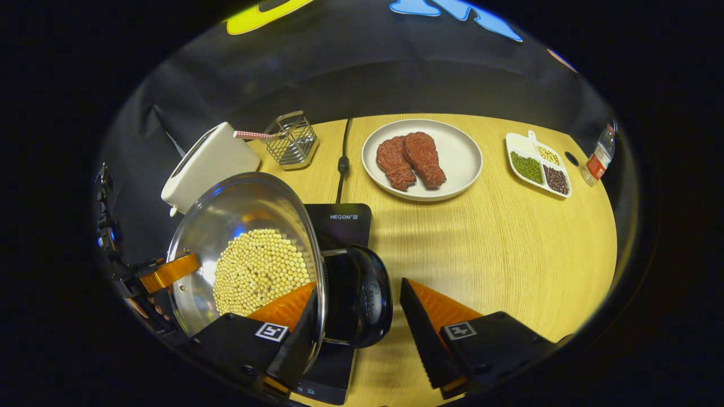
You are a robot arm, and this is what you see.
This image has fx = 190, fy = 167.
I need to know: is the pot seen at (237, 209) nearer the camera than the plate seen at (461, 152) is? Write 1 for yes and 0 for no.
1
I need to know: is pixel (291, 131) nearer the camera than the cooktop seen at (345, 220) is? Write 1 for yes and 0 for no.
0
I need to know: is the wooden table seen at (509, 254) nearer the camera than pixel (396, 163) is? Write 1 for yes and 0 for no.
1
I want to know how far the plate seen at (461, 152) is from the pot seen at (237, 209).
37.6 centimetres
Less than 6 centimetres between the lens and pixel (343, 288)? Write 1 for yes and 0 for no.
0
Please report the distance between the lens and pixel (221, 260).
19.2 centimetres
